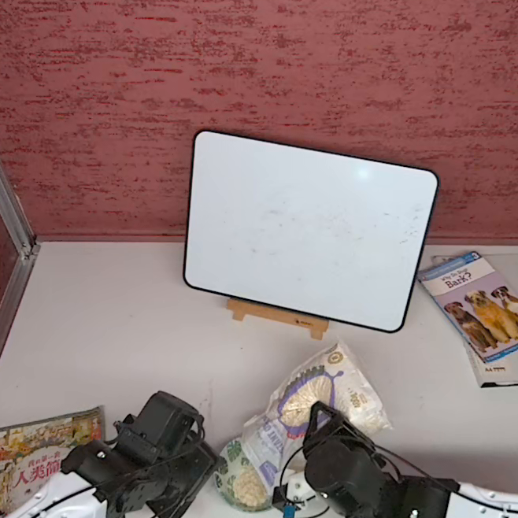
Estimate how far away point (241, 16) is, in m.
0.893
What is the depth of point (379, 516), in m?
0.591
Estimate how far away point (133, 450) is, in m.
0.643
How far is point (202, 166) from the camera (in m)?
0.971
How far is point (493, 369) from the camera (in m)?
1.011
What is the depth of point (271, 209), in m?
0.986
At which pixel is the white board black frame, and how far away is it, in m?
(340, 238), 0.983 m
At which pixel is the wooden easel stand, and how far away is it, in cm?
(316, 327), 105.7 cm
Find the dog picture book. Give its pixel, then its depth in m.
(497, 323), 1.075 m
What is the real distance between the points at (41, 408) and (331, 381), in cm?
52.3
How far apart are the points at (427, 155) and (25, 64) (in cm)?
74.2
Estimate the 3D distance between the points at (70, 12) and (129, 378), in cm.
60.9
